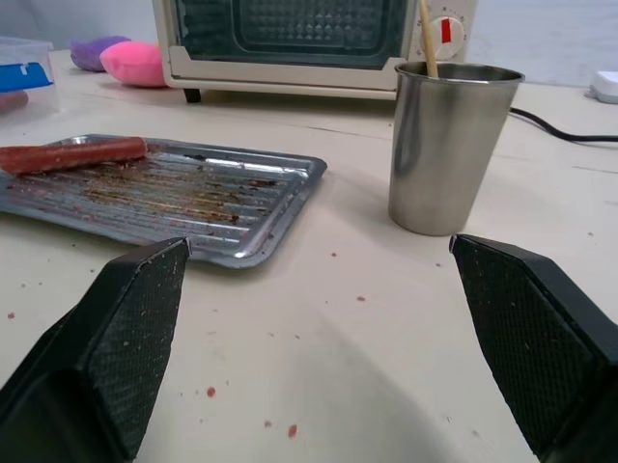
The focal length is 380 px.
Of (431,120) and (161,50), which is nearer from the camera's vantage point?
(431,120)

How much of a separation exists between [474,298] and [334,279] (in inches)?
4.05

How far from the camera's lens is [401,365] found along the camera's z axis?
0.145 m

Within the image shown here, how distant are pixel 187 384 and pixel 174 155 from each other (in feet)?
0.730

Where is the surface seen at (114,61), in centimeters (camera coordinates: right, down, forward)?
(-26.7, -24.0, 53.7)

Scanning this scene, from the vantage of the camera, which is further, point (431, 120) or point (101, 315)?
point (431, 120)

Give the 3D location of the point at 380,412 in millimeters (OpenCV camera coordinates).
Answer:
(26, 61, 128)

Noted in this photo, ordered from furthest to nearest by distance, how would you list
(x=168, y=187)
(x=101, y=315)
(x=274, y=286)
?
(x=168, y=187) > (x=274, y=286) > (x=101, y=315)

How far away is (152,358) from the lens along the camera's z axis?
7.7 cm

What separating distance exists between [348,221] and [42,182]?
0.211 meters

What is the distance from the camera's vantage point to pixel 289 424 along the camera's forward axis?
0.414 feet

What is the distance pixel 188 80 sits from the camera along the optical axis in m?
0.457

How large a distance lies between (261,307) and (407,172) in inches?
4.49

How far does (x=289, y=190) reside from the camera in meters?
0.257

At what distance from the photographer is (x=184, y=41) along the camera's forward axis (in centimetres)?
43.9

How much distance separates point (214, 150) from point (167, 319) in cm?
24.2

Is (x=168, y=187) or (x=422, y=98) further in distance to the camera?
(x=168, y=187)

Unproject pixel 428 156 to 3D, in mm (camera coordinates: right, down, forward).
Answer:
(68, -40, 209)

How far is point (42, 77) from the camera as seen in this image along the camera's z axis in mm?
425

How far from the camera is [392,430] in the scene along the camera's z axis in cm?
12.2

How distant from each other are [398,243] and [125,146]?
22.0cm

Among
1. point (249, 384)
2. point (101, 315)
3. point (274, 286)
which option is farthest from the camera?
point (274, 286)

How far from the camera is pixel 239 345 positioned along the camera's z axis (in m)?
0.156
